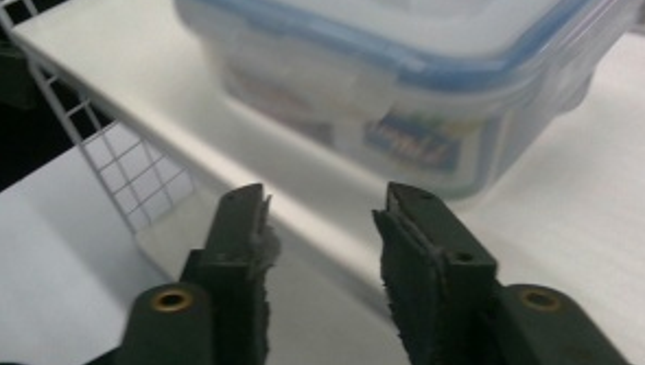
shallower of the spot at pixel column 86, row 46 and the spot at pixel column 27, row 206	The spot at pixel column 86, row 46
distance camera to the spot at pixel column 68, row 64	22.2 centimeters
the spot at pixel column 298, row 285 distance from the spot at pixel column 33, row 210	28.0 centimeters
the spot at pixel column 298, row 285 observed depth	34.1 centimeters
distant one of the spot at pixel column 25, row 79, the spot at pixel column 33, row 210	The spot at pixel column 33, row 210
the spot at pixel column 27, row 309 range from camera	36.0 centimeters
